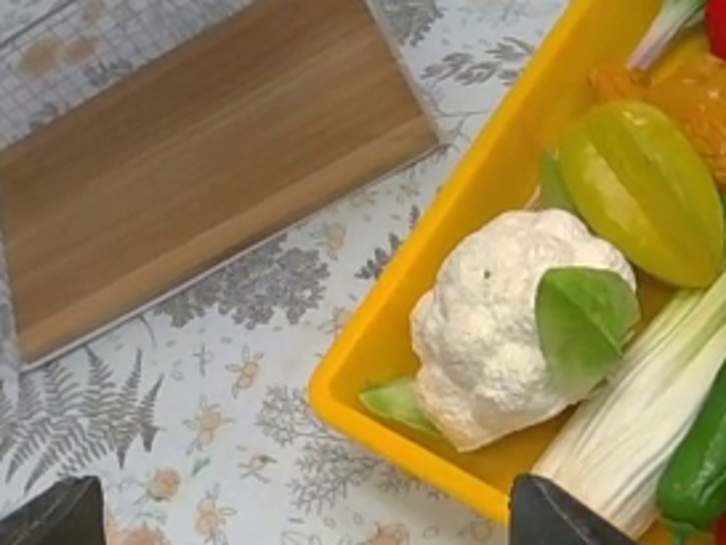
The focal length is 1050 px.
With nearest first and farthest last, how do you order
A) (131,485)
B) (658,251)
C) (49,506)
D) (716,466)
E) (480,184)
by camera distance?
(49,506) → (716,466) → (658,251) → (480,184) → (131,485)

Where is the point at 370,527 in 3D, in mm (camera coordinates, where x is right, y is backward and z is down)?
(4, -516, 128)

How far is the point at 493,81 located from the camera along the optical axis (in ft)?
2.094

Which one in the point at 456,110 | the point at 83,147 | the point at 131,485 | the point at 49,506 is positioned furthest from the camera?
the point at 83,147

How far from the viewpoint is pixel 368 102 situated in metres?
0.646

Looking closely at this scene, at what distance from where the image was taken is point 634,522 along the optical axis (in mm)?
435

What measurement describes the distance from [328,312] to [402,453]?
150 mm

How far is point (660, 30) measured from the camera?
58.3 cm

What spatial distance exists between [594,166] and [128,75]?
1.284 feet

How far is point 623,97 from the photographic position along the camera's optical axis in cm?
55.1

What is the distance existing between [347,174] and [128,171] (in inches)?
6.36

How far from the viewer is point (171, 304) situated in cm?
63.8

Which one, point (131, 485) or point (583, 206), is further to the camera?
point (131, 485)

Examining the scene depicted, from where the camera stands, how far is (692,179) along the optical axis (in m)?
0.477

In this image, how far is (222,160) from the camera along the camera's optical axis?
2.190ft

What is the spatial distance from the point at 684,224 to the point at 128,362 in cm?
33.2

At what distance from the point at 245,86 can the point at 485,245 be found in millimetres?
282

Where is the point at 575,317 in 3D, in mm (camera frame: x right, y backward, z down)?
(83, -413, 18)

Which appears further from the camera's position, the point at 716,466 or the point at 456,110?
the point at 456,110

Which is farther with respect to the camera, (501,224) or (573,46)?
(573,46)

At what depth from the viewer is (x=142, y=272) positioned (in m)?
0.644

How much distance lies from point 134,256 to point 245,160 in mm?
92

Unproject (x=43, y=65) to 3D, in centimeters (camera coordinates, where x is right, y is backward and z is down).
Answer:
(-24.7, -81.0, -15.9)
